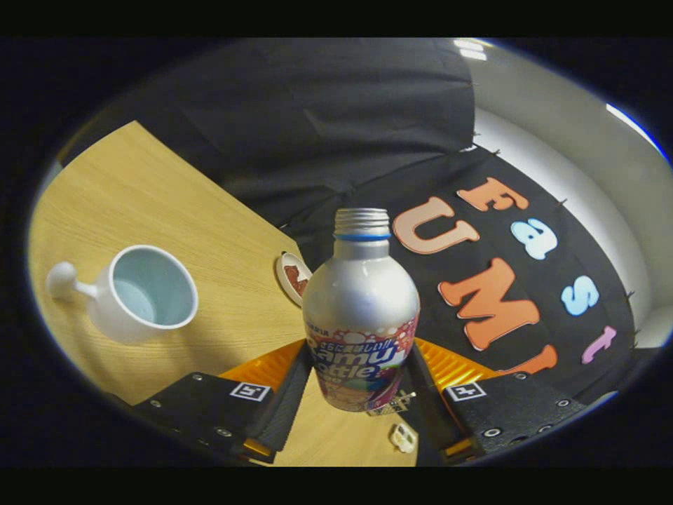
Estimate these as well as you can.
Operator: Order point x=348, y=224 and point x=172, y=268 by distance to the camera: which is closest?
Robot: Point x=348, y=224
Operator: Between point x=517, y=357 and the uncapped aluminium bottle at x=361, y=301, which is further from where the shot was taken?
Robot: Point x=517, y=357
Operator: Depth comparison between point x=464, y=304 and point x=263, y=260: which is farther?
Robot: Point x=464, y=304
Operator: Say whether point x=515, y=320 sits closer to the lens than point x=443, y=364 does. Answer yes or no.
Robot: No
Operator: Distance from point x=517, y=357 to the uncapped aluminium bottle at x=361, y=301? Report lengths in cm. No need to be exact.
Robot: About 78 cm
